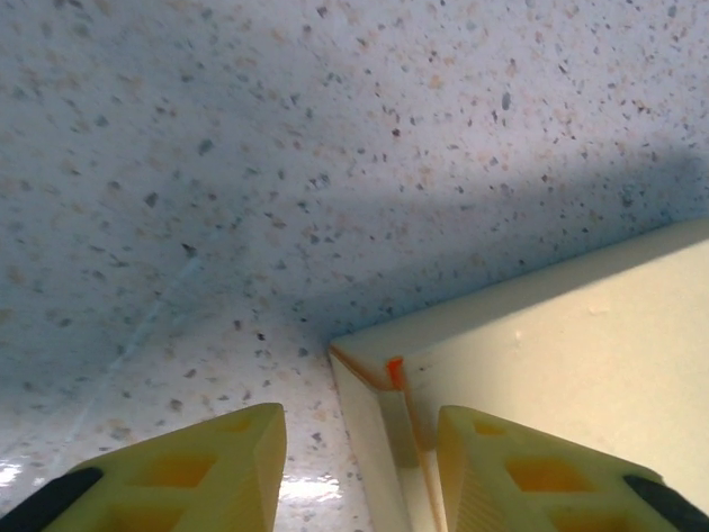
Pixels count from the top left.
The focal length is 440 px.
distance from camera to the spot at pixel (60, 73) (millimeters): 100
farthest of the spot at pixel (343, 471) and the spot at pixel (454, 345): spot at pixel (343, 471)
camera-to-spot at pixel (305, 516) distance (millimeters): 130
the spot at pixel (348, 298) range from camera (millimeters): 129
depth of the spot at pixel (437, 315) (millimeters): 121
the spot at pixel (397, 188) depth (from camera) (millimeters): 131
